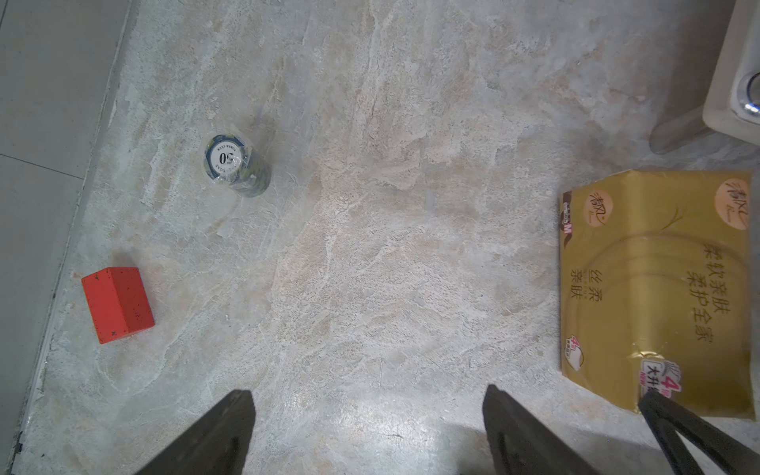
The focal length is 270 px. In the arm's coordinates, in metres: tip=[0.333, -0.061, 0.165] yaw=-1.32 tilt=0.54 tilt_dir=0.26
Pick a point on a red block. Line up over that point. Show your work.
Red block: pixel (114, 291)
Going straight down, the gripper lands at: (371, 317)
Offset right in the picture ≈ -0.223 m
Offset up in the picture ≈ 0.027 m
Picture right, in the arm's axes = (cos(yaw), sin(yaw)) = (cos(-1.32), sin(-1.32)) = (0.248, -0.969)
Picture up, in the arm's axes = (-sin(yaw), cos(yaw)) = (0.969, 0.248)
Move = offset right × picture right + offset up × picture up = -0.223 × (0.248, -0.969) + 0.027 × (0.969, 0.248) = (-0.029, 0.223) m
New position = tip + move = (0.333, -0.061) + (-0.029, 0.223) = (0.304, 0.162) m
Distance to move = √((-0.029)² + 0.223²) = 0.225 m
Lined up before the move (within 0.02 m)? 0.225 ≥ 0.02, so no
